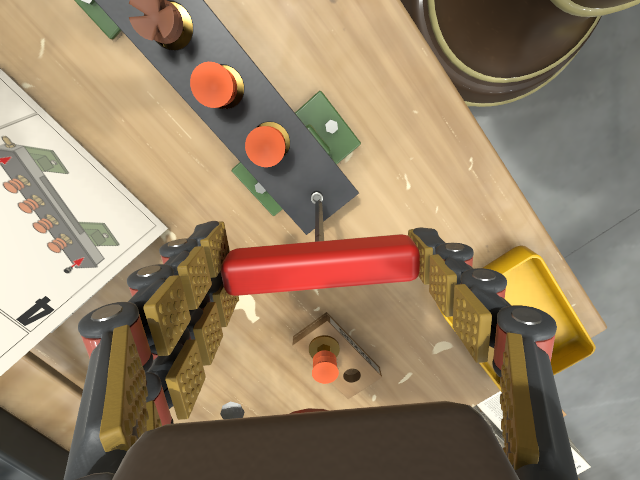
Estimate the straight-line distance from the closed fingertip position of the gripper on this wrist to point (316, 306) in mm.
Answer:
237

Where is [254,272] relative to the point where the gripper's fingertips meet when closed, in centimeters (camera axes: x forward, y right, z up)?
(-1.0, -2.9, -0.2)

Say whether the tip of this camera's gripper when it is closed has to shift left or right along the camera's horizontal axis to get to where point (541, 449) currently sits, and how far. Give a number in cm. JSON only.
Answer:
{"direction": "right", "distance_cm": 4.1}

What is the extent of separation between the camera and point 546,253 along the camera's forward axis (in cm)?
38.0

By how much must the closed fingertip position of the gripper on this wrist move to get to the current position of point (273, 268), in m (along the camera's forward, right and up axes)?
(-0.011, -0.021, 0.000)

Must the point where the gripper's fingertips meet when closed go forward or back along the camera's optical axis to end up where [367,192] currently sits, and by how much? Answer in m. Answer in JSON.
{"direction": "forward", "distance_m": 0.184}

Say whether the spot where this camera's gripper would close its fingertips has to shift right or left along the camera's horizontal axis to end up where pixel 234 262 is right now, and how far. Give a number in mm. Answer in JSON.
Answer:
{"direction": "left", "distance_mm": 38}

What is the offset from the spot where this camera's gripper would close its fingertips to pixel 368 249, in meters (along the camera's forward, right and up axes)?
(-0.010, 0.021, 0.008)

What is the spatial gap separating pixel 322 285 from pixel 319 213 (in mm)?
85

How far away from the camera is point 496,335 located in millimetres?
107

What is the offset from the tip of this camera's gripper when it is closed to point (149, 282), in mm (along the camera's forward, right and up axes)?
(-51, -56, -1)

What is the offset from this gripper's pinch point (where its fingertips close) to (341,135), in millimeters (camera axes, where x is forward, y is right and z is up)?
(159, 19, 108)

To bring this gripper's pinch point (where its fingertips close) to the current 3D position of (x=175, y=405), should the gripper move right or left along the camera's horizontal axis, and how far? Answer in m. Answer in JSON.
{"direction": "left", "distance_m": 0.047}

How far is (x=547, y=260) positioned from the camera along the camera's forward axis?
383mm

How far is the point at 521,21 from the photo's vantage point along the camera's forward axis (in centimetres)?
72.0

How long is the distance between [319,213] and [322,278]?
0.280 ft

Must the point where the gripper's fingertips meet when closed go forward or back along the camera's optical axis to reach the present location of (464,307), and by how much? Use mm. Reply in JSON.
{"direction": "back", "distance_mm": 51}

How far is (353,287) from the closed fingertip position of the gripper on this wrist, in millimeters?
228

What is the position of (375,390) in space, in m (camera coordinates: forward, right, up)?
(0.441, 0.068, -0.185)

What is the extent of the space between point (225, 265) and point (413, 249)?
0.083 metres
